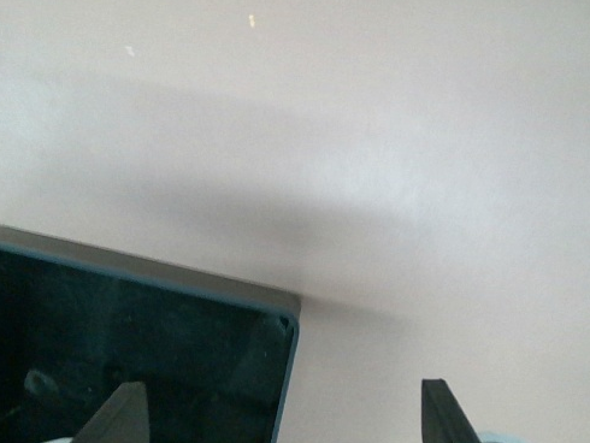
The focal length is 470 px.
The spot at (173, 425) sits 43.1 cm from the camera.
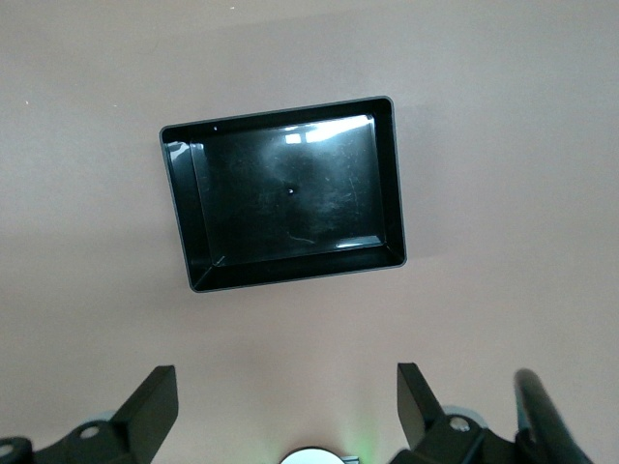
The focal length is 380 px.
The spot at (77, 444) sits 9.8 cm from the camera.
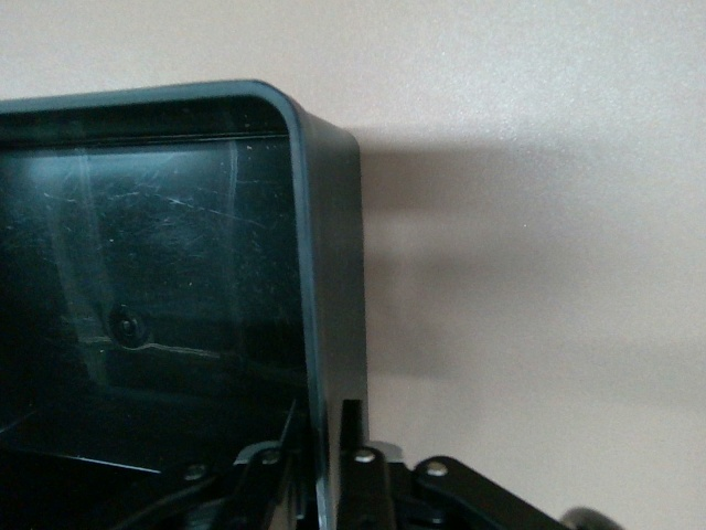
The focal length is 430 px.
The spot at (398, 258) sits 21.8 cm from the camera.
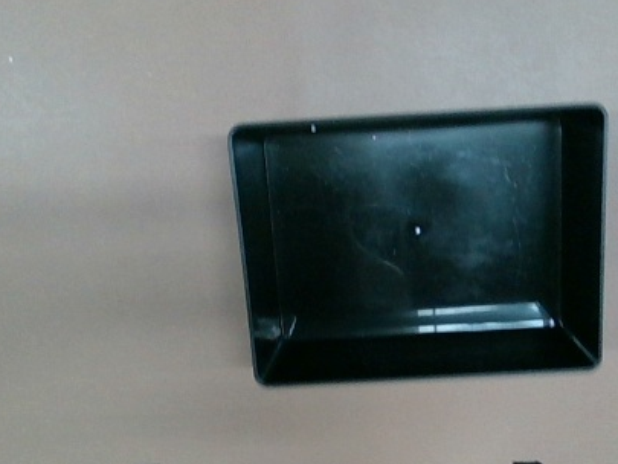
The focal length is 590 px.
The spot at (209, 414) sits 67.8 cm from the camera.
